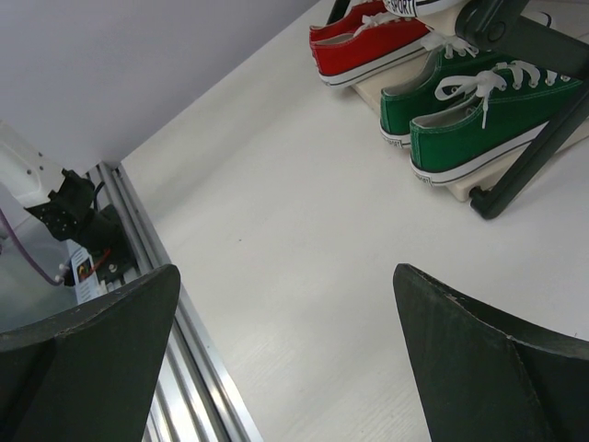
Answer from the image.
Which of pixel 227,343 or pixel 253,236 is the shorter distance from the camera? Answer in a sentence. Of pixel 227,343 and pixel 253,236, the camera is closer to pixel 227,343.
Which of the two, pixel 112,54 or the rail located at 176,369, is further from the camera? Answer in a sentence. Depth comparison of pixel 112,54 and the rail located at 176,369: the farther is pixel 112,54.
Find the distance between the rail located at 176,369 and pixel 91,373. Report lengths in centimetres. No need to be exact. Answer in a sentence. Taking depth into account, the rail located at 176,369 and pixel 91,373 are 40 cm apart.
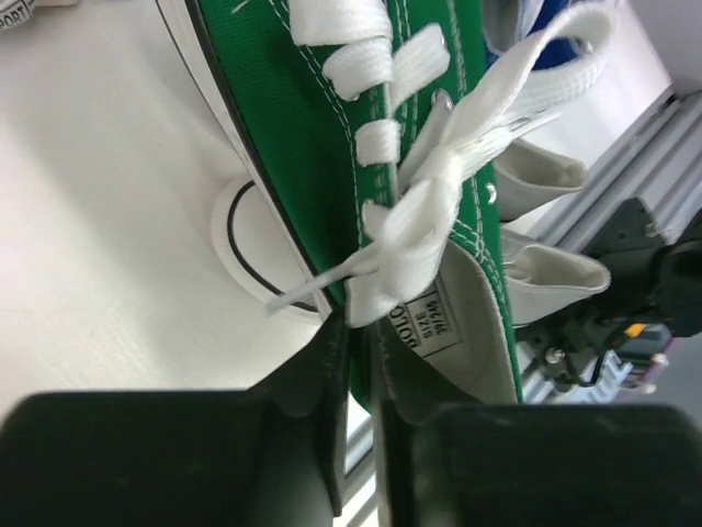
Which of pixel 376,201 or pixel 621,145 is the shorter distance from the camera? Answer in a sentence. Of pixel 376,201 and pixel 621,145, the camera is closer to pixel 376,201.
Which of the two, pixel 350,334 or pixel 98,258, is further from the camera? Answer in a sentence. Depth comparison of pixel 350,334 and pixel 98,258: the farther is pixel 98,258.
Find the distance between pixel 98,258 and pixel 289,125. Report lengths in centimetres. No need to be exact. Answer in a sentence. Taking depth into account, pixel 98,258 and pixel 289,125 are 17 cm apart.
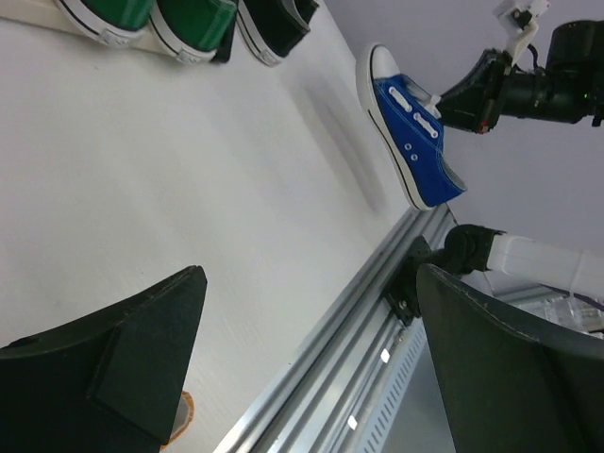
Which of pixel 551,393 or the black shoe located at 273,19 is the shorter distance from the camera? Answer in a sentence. Of pixel 551,393 and the black shoe located at 273,19, the camera is closer to pixel 551,393.
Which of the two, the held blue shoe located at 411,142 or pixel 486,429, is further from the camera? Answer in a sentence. Depth comparison of the held blue shoe located at 411,142 and pixel 486,429: the farther is the held blue shoe located at 411,142.
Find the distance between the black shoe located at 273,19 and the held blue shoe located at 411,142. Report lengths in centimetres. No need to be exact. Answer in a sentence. Taking depth into account, the black shoe located at 273,19 and the held blue shoe located at 411,142 are 25 cm apart.
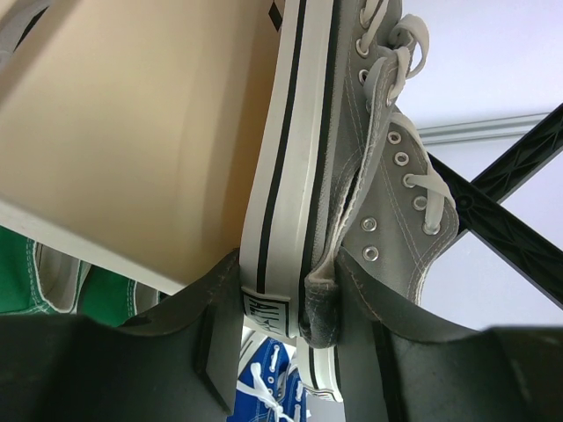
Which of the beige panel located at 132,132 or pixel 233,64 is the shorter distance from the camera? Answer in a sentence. Of the beige panel located at 132,132 and pixel 233,64, the camera is closer to the beige panel located at 132,132.
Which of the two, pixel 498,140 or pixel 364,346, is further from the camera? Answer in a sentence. Depth comparison of pixel 498,140 and pixel 364,346: the farther is pixel 498,140.
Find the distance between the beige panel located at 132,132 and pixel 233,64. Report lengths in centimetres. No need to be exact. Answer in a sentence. Taking depth into account, the beige panel located at 132,132 and pixel 233,64 are 7 cm apart.
